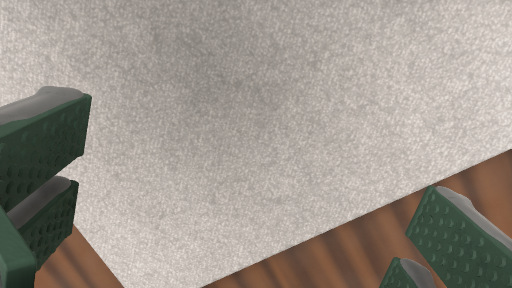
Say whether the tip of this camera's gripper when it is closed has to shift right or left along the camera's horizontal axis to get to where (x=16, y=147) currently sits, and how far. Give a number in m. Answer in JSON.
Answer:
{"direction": "left", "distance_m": 0.048}

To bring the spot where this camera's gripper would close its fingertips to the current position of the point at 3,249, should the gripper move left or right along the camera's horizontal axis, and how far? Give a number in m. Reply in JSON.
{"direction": "left", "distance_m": 0.029}

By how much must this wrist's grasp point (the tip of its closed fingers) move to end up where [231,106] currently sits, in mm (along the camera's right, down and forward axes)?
(-16, -50, 148)

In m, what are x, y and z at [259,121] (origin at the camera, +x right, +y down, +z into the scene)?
(0.003, -0.017, 0.278)

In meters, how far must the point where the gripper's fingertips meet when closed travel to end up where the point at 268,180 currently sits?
0.166

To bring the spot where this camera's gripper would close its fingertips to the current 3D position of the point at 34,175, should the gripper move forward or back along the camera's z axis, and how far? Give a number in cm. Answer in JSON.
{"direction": "back", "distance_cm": 3.9}

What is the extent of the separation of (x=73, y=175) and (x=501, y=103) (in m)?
0.330

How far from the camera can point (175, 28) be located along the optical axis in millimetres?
259

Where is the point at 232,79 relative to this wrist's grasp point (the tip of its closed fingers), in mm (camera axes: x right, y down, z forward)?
(-14, -69, 141)

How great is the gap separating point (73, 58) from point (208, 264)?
0.197m

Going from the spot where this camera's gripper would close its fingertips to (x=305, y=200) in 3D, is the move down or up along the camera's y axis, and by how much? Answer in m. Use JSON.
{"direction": "down", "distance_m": 0.023}

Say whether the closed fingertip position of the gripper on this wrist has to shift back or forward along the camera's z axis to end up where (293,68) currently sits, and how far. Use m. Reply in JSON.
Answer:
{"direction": "forward", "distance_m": 0.137}

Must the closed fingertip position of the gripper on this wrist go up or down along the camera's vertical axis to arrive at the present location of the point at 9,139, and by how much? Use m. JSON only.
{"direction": "up", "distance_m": 0.023}

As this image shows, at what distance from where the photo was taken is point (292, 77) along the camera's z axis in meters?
0.266

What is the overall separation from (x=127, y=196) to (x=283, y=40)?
0.176 meters

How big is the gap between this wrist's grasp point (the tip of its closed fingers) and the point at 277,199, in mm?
173

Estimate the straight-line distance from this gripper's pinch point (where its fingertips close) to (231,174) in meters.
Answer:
0.166

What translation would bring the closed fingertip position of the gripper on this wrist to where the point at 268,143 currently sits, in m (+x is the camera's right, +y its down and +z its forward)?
(0.012, -0.022, 0.156)

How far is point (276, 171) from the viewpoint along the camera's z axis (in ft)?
0.951

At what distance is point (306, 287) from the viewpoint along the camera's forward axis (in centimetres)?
33.6
